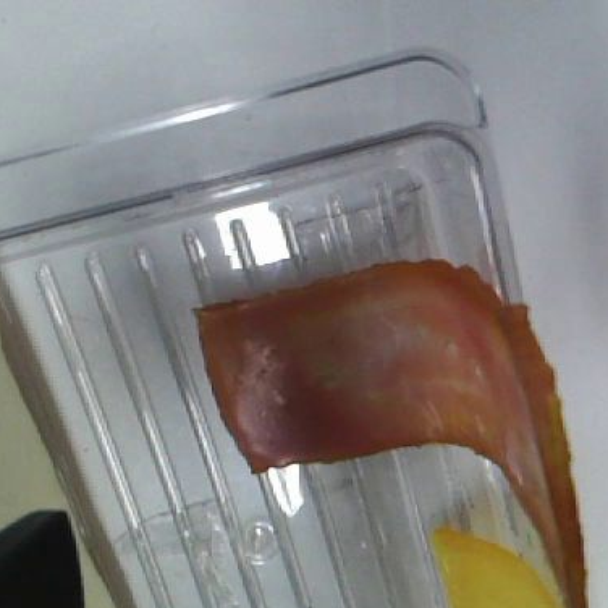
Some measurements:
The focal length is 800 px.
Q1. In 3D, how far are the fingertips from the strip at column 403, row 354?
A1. About 5.9 cm

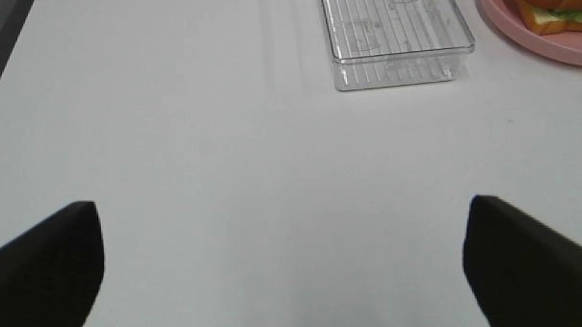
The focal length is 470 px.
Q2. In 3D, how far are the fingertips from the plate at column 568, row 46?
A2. About 44.9 cm

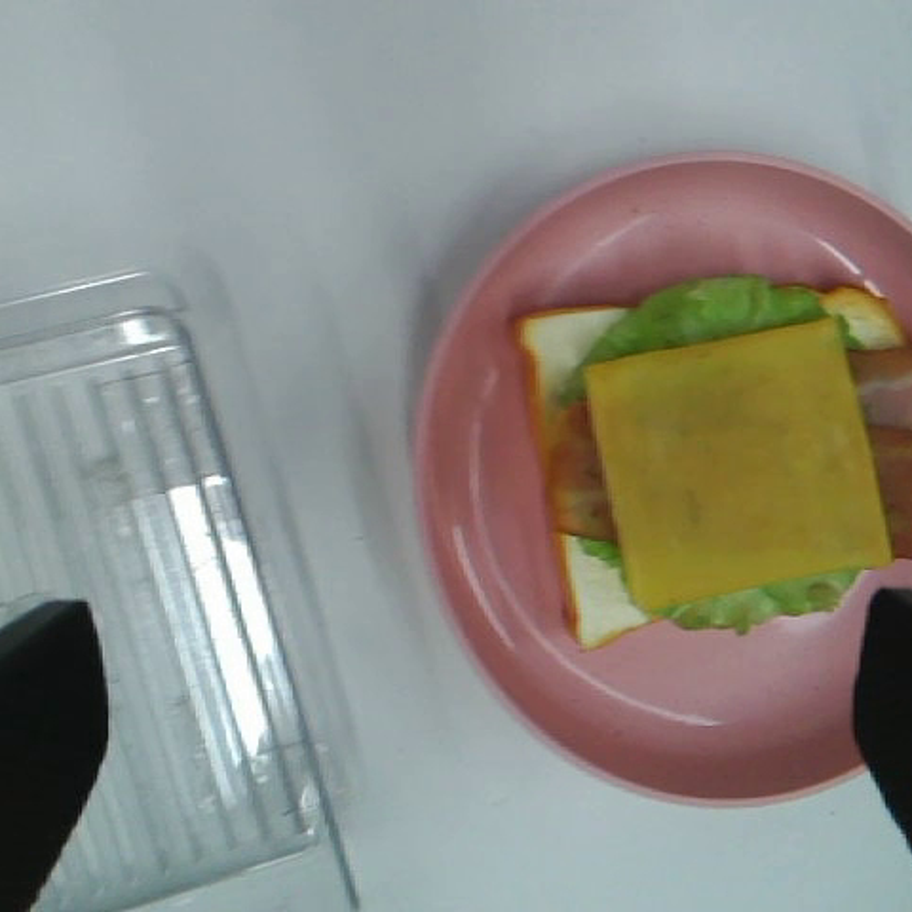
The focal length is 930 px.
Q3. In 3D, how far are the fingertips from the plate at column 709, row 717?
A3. About 23.2 cm

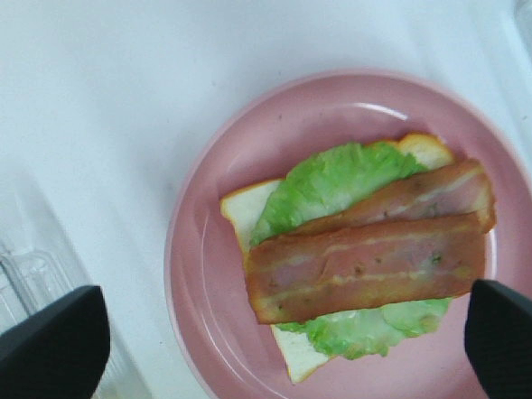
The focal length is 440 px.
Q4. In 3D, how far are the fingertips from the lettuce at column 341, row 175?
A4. About 12.8 cm

